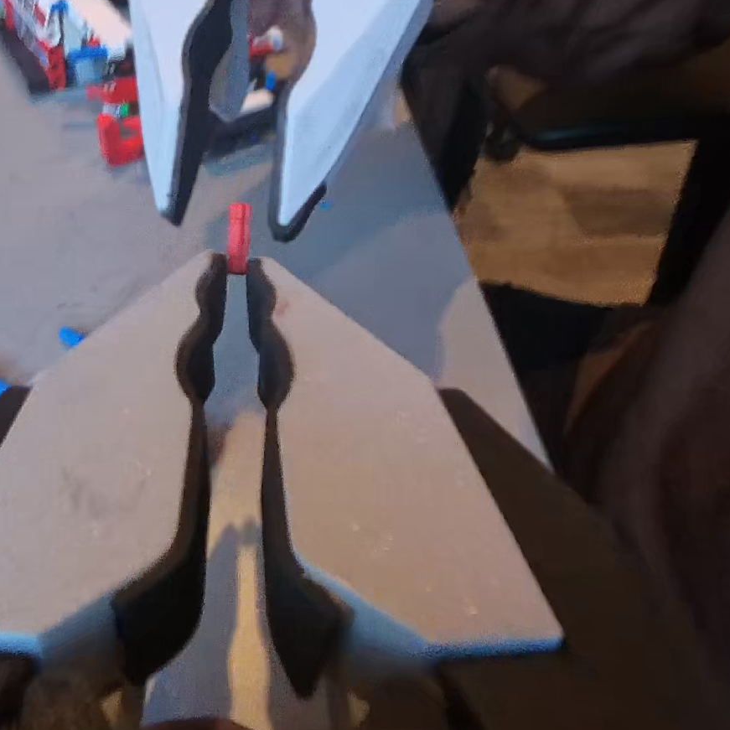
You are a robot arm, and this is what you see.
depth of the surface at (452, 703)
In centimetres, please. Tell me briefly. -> Seen from the camera, the surface at (452, 703) lies at a depth of 6.5 centimetres.
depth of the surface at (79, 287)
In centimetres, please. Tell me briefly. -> Seen from the camera, the surface at (79, 287) lies at a depth of 24.3 centimetres.
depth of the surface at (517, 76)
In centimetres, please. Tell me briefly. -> Seen from the camera, the surface at (517, 76) lies at a depth of 39.0 centimetres.
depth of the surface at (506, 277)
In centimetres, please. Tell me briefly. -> Seen from the camera, the surface at (506, 277) lies at a depth of 127.4 centimetres.
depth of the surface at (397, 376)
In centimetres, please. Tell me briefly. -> Seen from the camera, the surface at (397, 376) lies at a depth of 10.0 centimetres.
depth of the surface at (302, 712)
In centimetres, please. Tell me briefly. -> Seen from the camera, the surface at (302, 712) lies at a depth of 17.2 centimetres.
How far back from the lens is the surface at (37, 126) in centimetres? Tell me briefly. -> The z-distance from the camera to the surface at (37, 126) is 30.0 centimetres.
